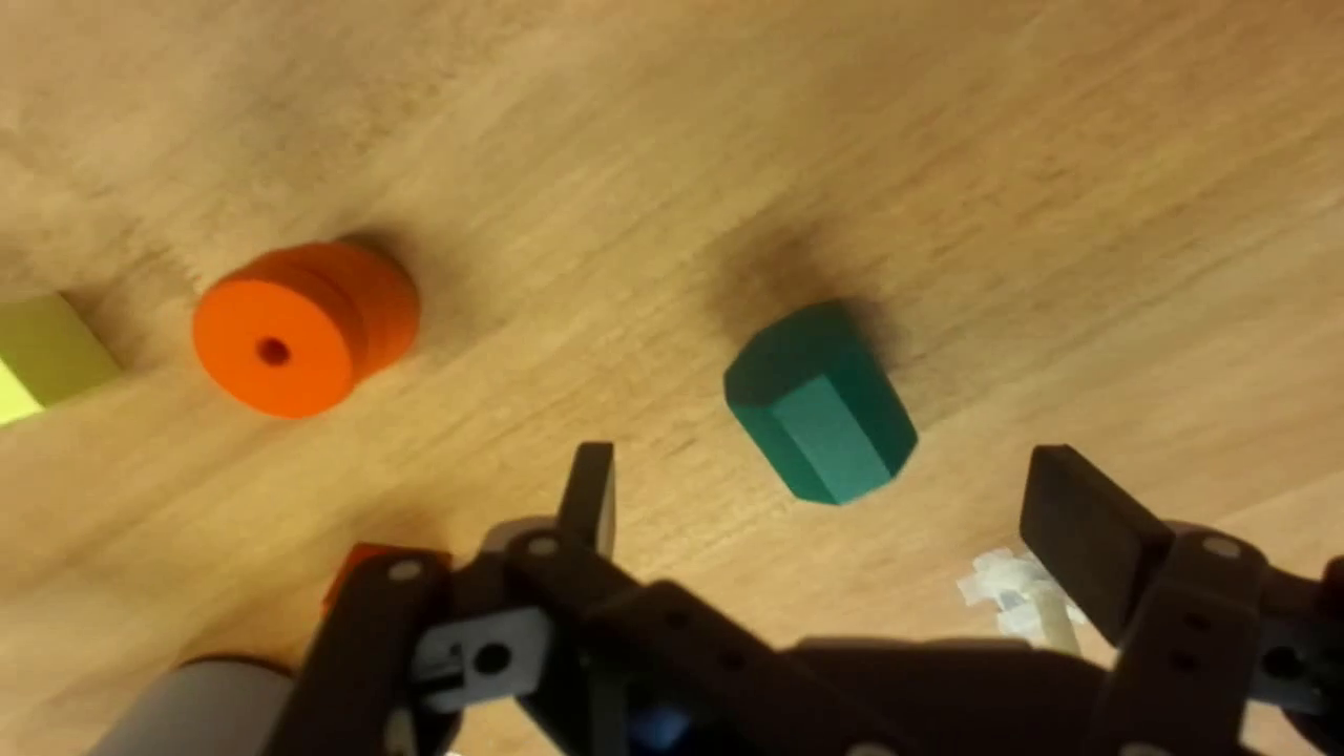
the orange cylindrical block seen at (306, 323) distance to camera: 17.2 cm
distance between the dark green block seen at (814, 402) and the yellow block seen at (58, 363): 20.2 cm
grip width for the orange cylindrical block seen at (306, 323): 3.6 cm
